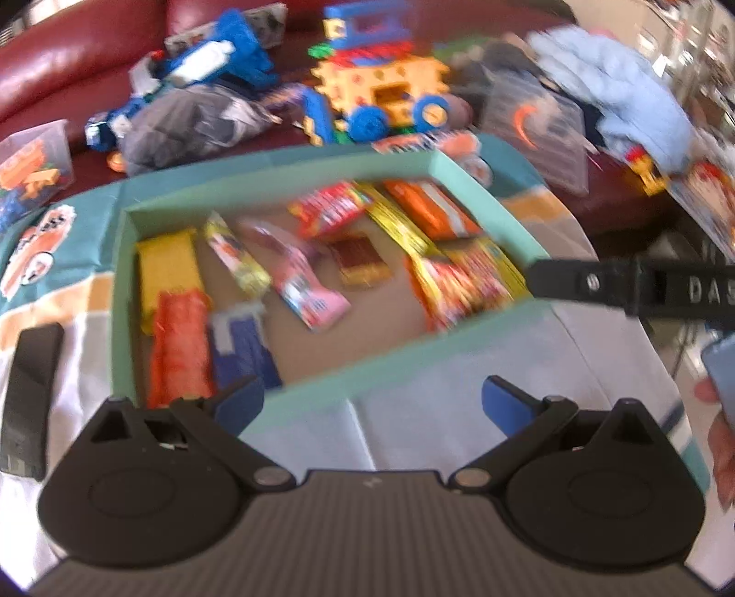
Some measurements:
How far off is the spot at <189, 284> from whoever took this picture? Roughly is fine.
27 centimetres.
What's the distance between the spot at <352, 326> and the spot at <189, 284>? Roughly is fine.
15 centimetres.
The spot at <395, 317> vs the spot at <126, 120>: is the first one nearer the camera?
Yep.
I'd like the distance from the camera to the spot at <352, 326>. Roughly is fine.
29 centimetres.
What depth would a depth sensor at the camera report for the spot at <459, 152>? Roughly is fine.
47 centimetres.
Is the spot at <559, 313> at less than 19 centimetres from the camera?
Nope.
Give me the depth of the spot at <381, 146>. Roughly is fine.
49 centimetres.
